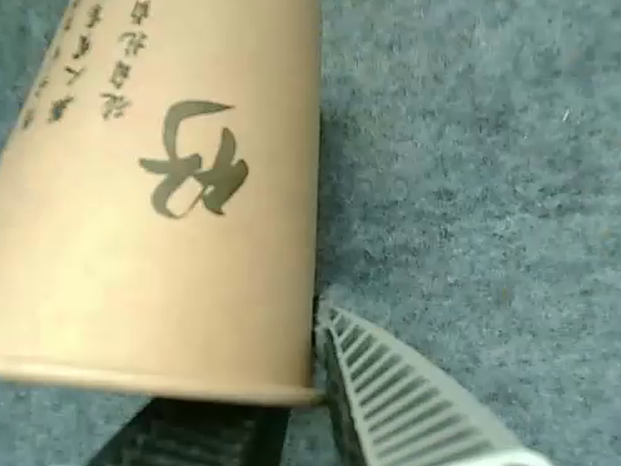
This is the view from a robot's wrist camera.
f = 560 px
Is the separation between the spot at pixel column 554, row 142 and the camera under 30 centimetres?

yes

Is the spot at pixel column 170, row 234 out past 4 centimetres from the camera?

yes

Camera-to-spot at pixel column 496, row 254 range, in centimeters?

approx. 16 centimetres

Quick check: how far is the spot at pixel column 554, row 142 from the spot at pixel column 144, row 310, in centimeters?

approx. 12 centimetres

